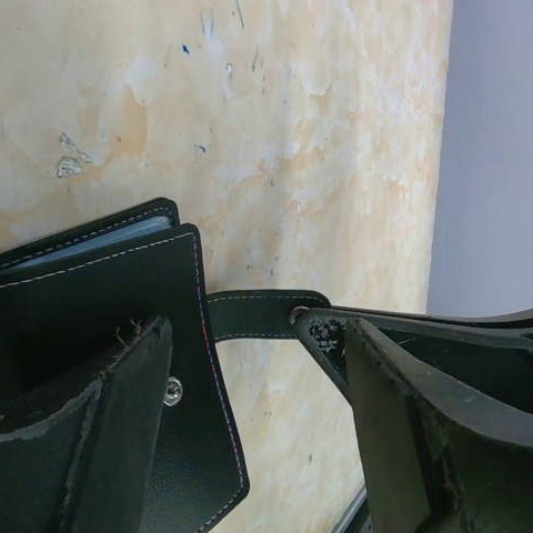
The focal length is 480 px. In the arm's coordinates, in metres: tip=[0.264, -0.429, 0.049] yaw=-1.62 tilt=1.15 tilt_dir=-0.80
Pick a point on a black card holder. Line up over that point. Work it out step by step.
Black card holder: pixel (60, 297)
Spot straight below the gripper: (200, 319)
Error right in the picture ≈ -0.049 m
Error up in the picture ≈ 0.016 m
Picture right, in the arm's axes = (cos(yaw), sin(yaw)) = (cos(-1.62), sin(-1.62)) = (-0.049, -0.999)
Picture up, in the arm's axes = (-sin(yaw), cos(yaw)) = (0.999, -0.049)
Move = error right * picture right + error up * picture up = -0.049 * (-0.049, -0.999) + 0.016 * (0.999, -0.049) = (0.018, 0.048) m
Goal = tip + move = (0.264, -0.429) + (0.018, 0.048) = (0.282, -0.381) m
Distance to move = sqrt(0.018^2 + 0.048^2) = 0.051 m
Lined up already (within 0.02 m)? 0.051 >= 0.02, so no
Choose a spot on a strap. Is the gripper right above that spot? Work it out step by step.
Strap: pixel (250, 313)
Spot straight below the gripper: (200, 319)
Error right in the picture ≈ 0.028 m
Error up in the picture ≈ -0.004 m
Picture right, in the arm's axes = (cos(yaw), sin(yaw)) = (cos(-1.62), sin(-1.62)) = (-0.049, -0.999)
Picture up, in the arm's axes = (-sin(yaw), cos(yaw)) = (0.999, -0.049)
Move = error right * picture right + error up * picture up = 0.028 * (-0.049, -0.999) + (-0.004) * (0.999, -0.049) = (-0.005, -0.028) m
Goal = tip + move = (0.264, -0.429) + (-0.005, -0.028) = (0.259, -0.457) m
Distance to move = sqrt((-0.005)^2 + (-0.028)^2) = 0.028 m
Lined up (within 0.02 m)? 0.028 >= 0.02, so no
